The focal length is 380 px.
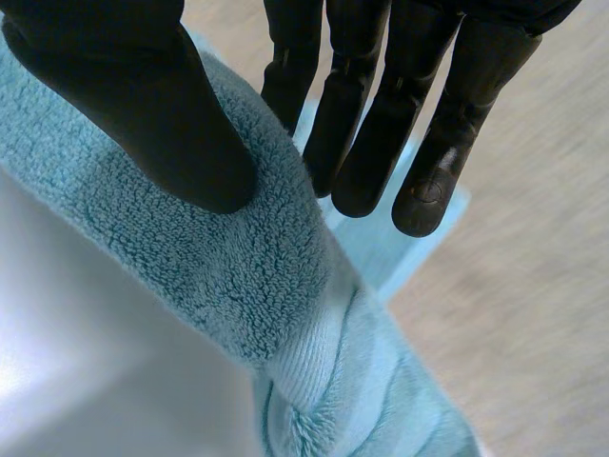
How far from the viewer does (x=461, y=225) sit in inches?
21.05

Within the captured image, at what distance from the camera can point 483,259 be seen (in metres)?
0.53

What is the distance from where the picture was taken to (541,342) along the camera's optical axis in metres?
0.51

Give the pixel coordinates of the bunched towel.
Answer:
(267, 287)

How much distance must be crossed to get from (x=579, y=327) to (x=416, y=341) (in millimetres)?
213

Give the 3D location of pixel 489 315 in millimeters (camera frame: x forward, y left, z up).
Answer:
(531, -268, -128)

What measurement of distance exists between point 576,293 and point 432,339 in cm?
19.8

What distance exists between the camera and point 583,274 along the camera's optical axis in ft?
1.59

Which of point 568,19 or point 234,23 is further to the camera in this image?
point 234,23

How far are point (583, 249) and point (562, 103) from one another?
19.1cm

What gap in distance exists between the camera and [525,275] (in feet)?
1.67

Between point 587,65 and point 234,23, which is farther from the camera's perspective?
point 234,23

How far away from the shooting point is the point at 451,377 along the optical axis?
0.56 m

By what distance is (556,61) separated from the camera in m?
0.48

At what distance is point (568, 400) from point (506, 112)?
397 mm

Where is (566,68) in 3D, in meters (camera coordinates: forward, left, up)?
(0.474, -0.339, 0.201)

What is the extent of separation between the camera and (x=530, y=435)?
52.3 cm
